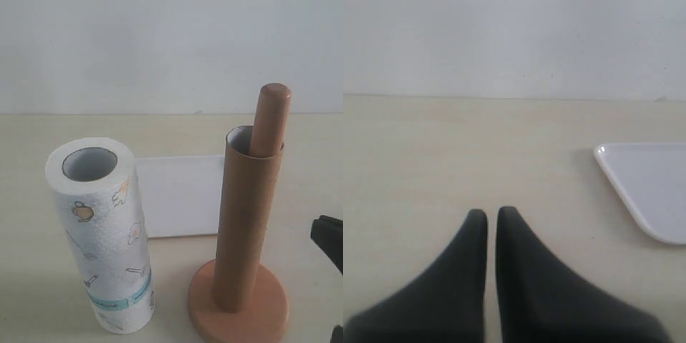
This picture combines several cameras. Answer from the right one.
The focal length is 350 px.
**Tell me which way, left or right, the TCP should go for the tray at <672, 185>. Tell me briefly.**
Right, no doubt.

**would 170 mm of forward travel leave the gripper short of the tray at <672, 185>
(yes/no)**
Yes.

